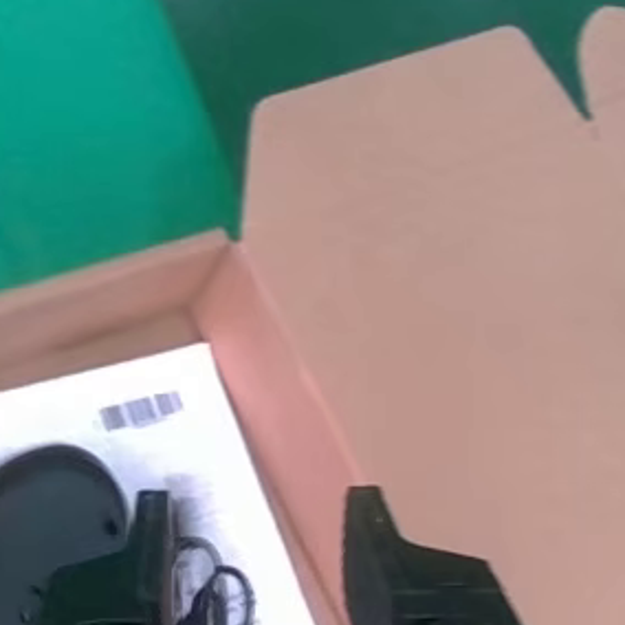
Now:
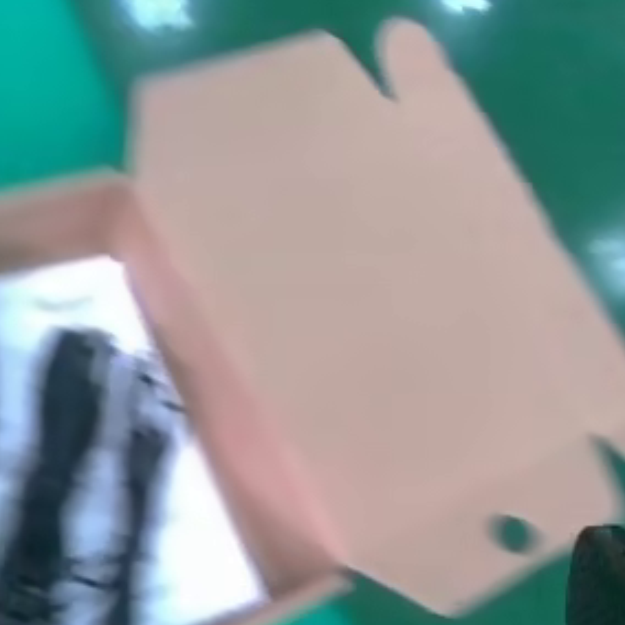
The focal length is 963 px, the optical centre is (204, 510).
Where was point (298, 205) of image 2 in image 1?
[471, 283]
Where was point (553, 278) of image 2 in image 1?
out of view
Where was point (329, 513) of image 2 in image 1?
out of view
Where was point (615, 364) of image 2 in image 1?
out of view
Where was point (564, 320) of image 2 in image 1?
out of view
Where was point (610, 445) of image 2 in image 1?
out of view
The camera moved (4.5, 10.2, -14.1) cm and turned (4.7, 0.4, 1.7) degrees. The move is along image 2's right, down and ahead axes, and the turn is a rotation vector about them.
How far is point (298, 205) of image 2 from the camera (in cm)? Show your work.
Same point in image 1: (471, 283)
Lens distortion: small
Corrected for the turn = (471, 283) rotated by (-4.7, -0.4, -1.7) degrees = (454, 358)
Parallax in x = 454 − 298 = 156 px
Pixels from centre = 454 − 204 = 250 px
Depth = (focal length × move right − pixels from centre × move ahead) / parallax = (963 × 4.5 − 250 × (-14.1)) / 156 = (4333.5 − (-3525)) / 156 = 7858.5 / 156 = 50.4 cm
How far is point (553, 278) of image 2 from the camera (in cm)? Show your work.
Same point in image 1: out of view, so can't triangulate
Estimated depth ≈ 53.8 cm
